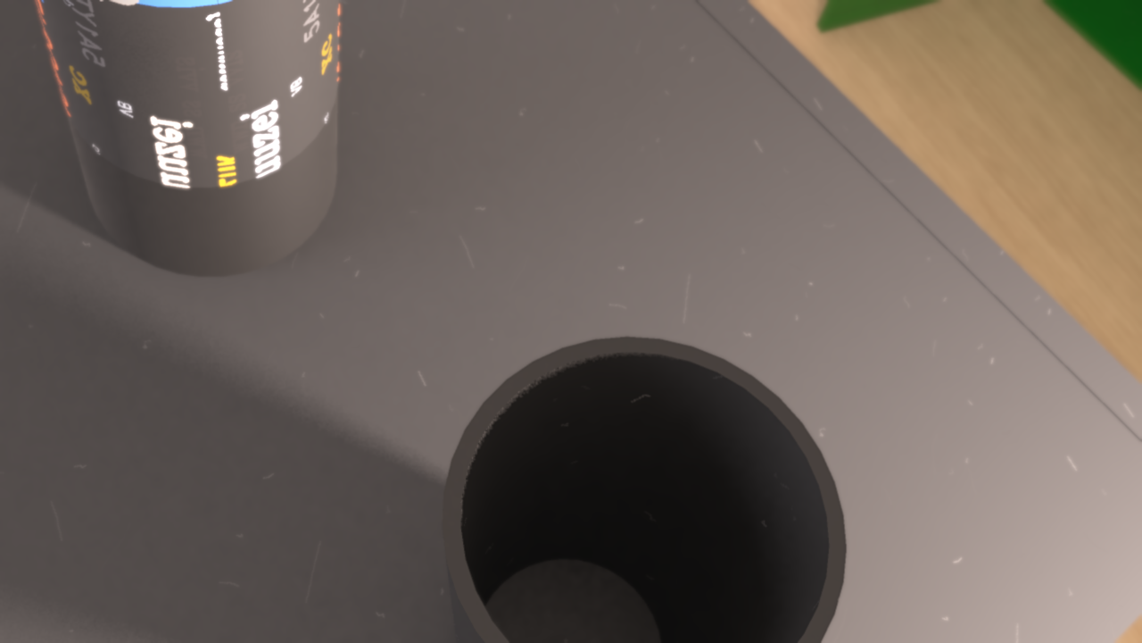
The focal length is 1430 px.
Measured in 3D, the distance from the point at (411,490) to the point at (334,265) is 6.0 cm.
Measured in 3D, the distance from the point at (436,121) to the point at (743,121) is 8.3 cm.
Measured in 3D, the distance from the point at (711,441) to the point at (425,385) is 9.5 cm.
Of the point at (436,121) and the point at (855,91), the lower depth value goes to the point at (436,121).
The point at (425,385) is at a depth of 33.6 cm.
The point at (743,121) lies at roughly 38.5 cm from the camera.
